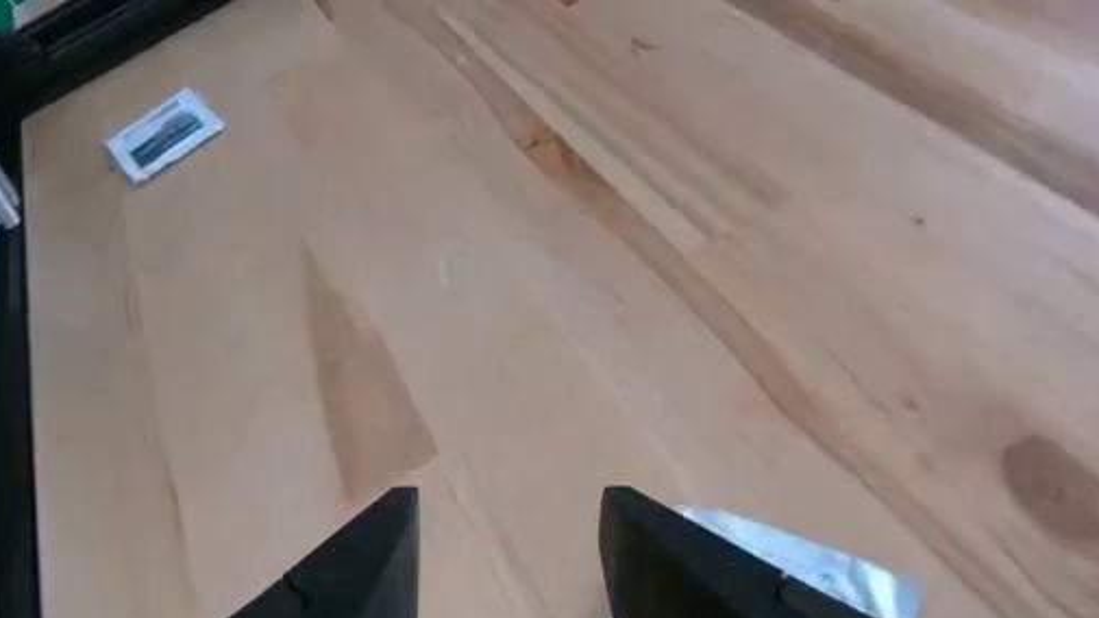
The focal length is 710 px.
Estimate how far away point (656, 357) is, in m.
0.199
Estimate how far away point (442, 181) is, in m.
0.268
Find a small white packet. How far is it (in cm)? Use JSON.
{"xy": [170, 131], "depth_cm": 34.8}
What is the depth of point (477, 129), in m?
0.279
